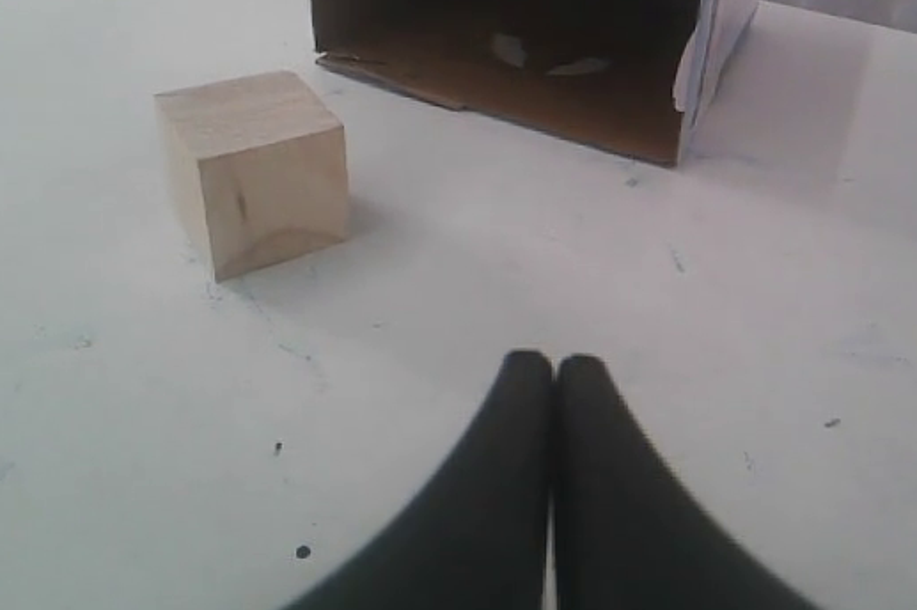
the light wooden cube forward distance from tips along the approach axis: 237mm
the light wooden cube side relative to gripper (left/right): Left
